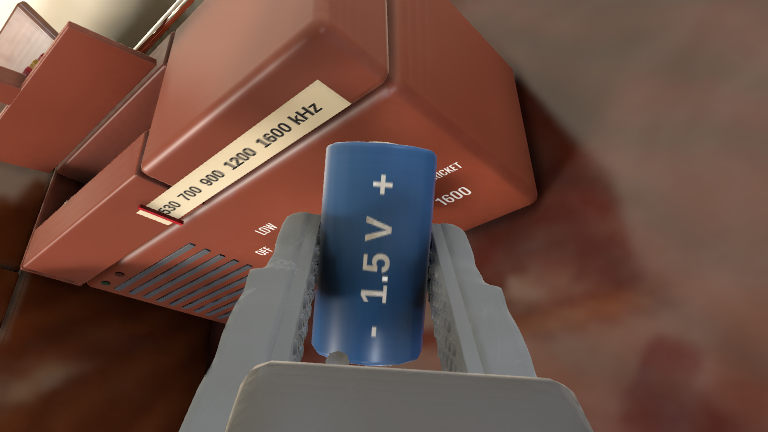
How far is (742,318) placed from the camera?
7.91 inches

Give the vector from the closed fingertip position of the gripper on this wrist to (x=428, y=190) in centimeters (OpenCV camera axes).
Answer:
(1.6, -1.6, -1.9)

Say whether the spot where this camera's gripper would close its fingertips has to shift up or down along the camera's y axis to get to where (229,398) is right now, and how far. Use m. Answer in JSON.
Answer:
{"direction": "down", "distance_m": 0.022}

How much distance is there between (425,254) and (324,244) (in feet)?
0.09

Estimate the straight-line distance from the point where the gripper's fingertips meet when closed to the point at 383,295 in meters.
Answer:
0.03

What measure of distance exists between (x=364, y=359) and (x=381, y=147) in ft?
0.19

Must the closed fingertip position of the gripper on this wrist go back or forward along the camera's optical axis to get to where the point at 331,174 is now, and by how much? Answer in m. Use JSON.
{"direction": "back", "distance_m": 0.020}

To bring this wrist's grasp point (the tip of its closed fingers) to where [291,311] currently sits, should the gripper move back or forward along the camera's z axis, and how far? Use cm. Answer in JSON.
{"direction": "back", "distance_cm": 5.5}

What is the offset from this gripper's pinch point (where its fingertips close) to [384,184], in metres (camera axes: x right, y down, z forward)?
(0.003, -0.017, -0.028)

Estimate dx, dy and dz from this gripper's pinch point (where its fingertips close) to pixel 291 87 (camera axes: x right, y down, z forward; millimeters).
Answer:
(-32, -57, 34)

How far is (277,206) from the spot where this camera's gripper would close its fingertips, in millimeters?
120

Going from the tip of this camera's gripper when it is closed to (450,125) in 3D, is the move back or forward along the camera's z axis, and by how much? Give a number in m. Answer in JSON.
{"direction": "forward", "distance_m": 0.060}

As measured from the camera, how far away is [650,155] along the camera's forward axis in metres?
0.25

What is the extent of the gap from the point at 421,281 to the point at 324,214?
0.110ft

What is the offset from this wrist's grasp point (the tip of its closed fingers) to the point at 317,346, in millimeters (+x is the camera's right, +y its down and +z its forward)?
(-15, 28, -19)

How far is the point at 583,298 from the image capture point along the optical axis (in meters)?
0.25

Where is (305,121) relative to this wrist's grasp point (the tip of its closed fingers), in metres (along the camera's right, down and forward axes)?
(-0.029, -0.047, 0.050)

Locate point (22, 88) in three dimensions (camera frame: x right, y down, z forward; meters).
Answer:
(-0.194, -0.068, 0.286)

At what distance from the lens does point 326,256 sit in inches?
5.83

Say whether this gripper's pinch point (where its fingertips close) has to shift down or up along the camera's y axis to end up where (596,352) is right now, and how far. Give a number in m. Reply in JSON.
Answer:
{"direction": "down", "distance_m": 0.051}
